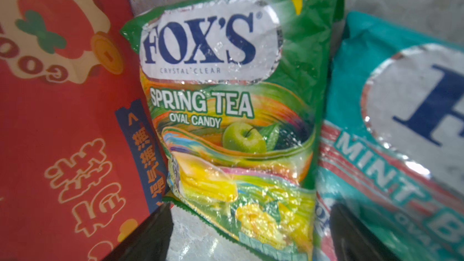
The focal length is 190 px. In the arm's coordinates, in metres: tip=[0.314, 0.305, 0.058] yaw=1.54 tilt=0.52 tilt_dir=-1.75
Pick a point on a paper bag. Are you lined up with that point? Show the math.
Paper bag: pixel (57, 114)
Where the gripper would land: (257, 200)
Gap right in the picture ≈ -0.094 m
Gap up in the picture ≈ 0.043 m
Picture right, in the arm's axes = (cos(yaw), sin(yaw)) = (cos(1.54), sin(1.54)) = (0.031, 1.000)
Picture up, in the arm's axes = (-sin(yaw), cos(yaw)) = (-1.000, 0.031)
Move = gap right * picture right + gap up * picture up = -0.094 * (0.031, 1.000) + 0.043 * (-1.000, 0.031) = (-0.046, -0.093) m
Target = tip + move = (0.314, 0.305) + (-0.046, -0.093) = (0.268, 0.212) m
Length of the move = sqrt((-0.046)^2 + (-0.093)^2) = 0.104 m
Lined up (within 0.02 m)? 0.104 >= 0.02, so no
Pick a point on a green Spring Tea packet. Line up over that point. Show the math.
Green Spring Tea packet: pixel (235, 114)
Where the gripper would land: (257, 200)
Gap right in the picture ≈ -0.014 m
Gap up in the picture ≈ 0.044 m
Picture right, in the arm's axes = (cos(yaw), sin(yaw)) = (cos(1.54), sin(1.54)) = (0.031, 1.000)
Picture up, in the arm's axes = (-sin(yaw), cos(yaw)) = (-1.000, 0.031)
Move = gap right * picture right + gap up * picture up = -0.014 * (0.031, 1.000) + 0.044 * (-1.000, 0.031) = (-0.044, -0.013) m
Target = tip + move = (0.314, 0.305) + (-0.044, -0.013) = (0.270, 0.292) m
Length of the move = sqrt((-0.044)^2 + (-0.013)^2) = 0.046 m
Lined up to begin with (within 0.02 m)? 0.046 >= 0.02, so no
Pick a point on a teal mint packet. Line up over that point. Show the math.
Teal mint packet: pixel (417, 143)
Where the gripper would land: (257, 200)
Gap right in the picture ≈ 0.055 m
Gap up in the picture ≈ 0.050 m
Picture right, in the arm's axes = (cos(yaw), sin(yaw)) = (cos(1.54), sin(1.54)) = (0.031, 1.000)
Picture up, in the arm's axes = (-sin(yaw), cos(yaw)) = (-1.000, 0.031)
Move = gap right * picture right + gap up * picture up = 0.055 * (0.031, 1.000) + 0.050 * (-1.000, 0.031) = (-0.048, 0.057) m
Target = tip + move = (0.314, 0.305) + (-0.048, 0.057) = (0.266, 0.362) m
Length of the move = sqrt((-0.048)^2 + 0.057^2) = 0.075 m
Lined up to begin with (within 0.02 m)? 0.075 >= 0.02, so no
